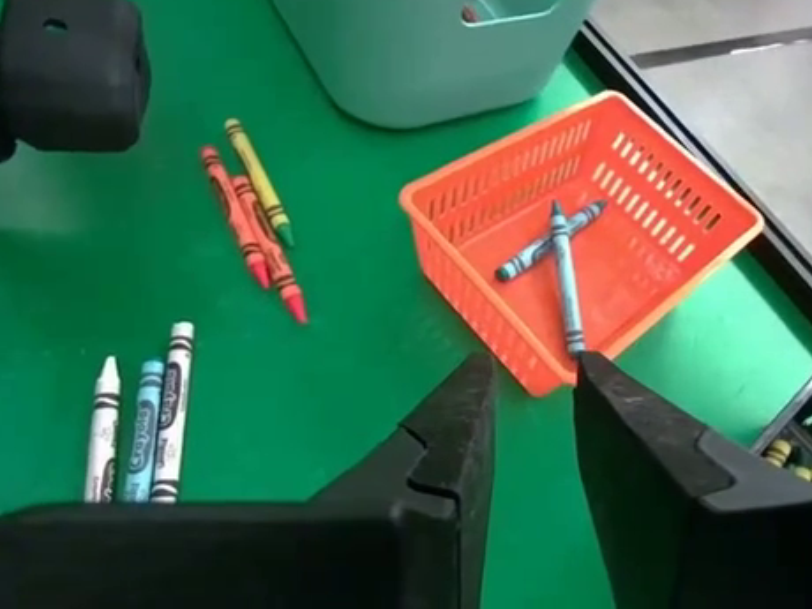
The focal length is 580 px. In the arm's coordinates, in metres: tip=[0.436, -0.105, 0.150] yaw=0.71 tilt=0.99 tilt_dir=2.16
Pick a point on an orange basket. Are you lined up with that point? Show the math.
Orange basket: at (671, 193)
Going straight down, the gripper lands at: (452, 546)
Offset right in the image: about 0.111 m
Offset up in the image: about 0.178 m
Image right, in the arm's axes = (cos(yaw), sin(yaw)) = (cos(0.71), sin(0.71)) = (0.758, 0.652)
Image up, in the arm's axes = (-sin(yaw), cos(yaw)) = (-0.652, 0.758)
Move = offset right * image right + offset up * image up = 0.111 * (0.758, 0.652) + 0.178 * (-0.652, 0.758) = (-0.032, 0.207) m
Target = tip + move = (0.436, -0.105) + (-0.032, 0.207) = (0.404, 0.102) m
Length of the move = sqrt((-0.032)^2 + 0.207^2) = 0.209 m
Lined up (within 0.02 m)? 0.209 >= 0.02, so no
